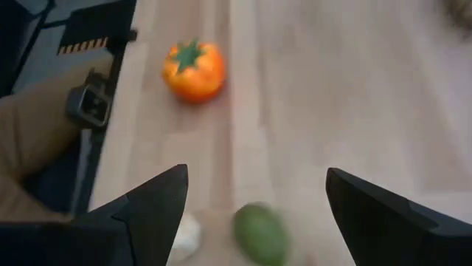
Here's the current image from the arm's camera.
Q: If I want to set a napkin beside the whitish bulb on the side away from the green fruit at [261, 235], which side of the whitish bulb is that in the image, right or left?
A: left
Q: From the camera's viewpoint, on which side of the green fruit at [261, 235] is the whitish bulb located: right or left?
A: left
